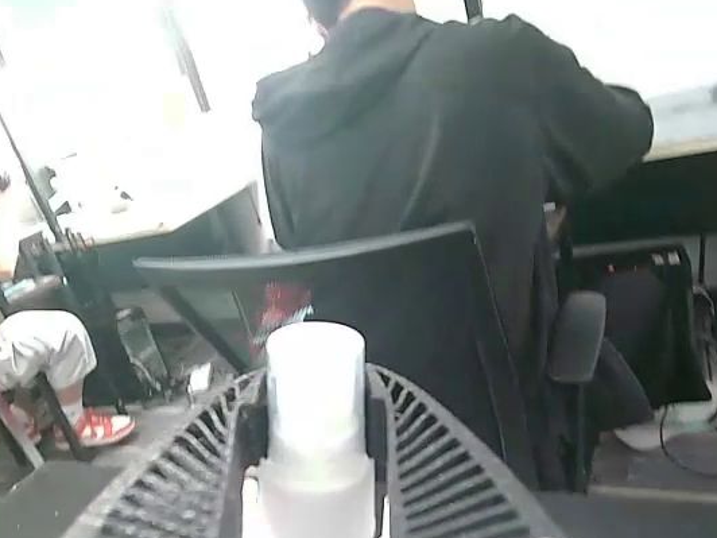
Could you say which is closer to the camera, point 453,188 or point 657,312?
point 453,188

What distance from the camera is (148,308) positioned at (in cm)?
261.2

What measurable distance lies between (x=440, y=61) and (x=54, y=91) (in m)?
2.48

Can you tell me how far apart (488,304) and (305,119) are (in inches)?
12.62

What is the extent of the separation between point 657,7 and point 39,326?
1.89 meters

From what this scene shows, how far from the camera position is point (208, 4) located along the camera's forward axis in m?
2.28

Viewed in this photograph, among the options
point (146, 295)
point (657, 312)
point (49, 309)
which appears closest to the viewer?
point (657, 312)

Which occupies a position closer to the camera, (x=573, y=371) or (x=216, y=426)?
(x=216, y=426)

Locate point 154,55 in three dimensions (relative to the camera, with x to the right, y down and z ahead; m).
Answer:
(-0.813, -0.848, 2.448)

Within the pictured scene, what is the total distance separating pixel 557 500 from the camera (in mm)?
470

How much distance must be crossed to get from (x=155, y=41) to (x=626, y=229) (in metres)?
1.86

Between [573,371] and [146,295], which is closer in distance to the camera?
[573,371]

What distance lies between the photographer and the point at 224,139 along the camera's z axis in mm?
2503

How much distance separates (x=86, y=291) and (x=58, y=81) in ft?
3.36

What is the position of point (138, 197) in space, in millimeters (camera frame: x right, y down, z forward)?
(-898, -291, 2488)

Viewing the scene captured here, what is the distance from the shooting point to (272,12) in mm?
2180

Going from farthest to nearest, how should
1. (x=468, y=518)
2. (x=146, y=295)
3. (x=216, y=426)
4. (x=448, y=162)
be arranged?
(x=146, y=295) > (x=448, y=162) > (x=216, y=426) > (x=468, y=518)

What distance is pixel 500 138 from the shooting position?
706 millimetres

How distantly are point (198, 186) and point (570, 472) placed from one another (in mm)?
1862

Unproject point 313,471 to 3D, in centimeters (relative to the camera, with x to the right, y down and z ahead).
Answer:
(-0.9, 4.1, 12.4)

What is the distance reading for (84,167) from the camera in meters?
2.57

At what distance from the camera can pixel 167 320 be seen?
2.69 m

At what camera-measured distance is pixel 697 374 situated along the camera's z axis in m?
1.36
